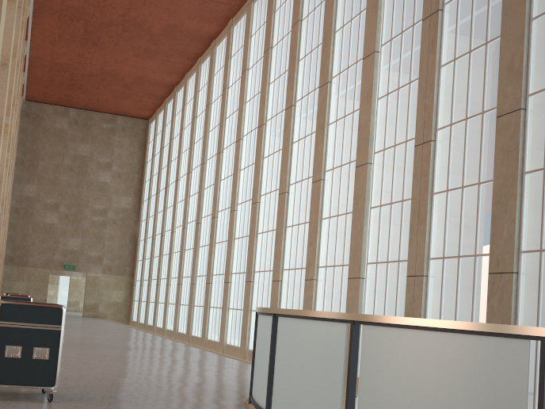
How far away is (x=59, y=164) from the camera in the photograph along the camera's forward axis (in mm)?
57533

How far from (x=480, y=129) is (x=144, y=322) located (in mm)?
39200

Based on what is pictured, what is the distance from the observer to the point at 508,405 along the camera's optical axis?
660 cm

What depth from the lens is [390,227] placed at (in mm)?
20152

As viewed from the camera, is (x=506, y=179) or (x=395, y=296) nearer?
(x=506, y=179)

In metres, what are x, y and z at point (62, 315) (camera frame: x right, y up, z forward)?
(-3.34, -1.75, 10.87)

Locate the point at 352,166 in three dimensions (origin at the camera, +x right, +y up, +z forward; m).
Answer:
(2.57, 1.22, 22.92)

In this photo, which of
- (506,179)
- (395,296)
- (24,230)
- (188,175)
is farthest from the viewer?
(24,230)

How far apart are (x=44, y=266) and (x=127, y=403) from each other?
156 ft

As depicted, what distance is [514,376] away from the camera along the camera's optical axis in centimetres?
661

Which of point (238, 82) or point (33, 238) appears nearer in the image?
point (238, 82)

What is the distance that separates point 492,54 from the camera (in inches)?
667

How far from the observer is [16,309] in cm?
1062

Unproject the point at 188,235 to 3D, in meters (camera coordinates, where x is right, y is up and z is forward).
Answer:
(-5.09, -1.91, 42.40)

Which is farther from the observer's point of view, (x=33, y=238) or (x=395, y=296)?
(x=33, y=238)

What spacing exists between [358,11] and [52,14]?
22102 mm

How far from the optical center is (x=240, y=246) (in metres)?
32.8

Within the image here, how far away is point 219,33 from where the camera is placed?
40.8 meters

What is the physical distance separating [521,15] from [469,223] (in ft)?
15.4

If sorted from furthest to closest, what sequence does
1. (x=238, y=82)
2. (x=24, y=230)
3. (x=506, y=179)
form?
(x=24, y=230) > (x=238, y=82) > (x=506, y=179)

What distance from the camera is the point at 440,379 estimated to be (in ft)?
23.5

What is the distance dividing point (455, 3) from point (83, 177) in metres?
44.6

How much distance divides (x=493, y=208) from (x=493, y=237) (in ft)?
2.08
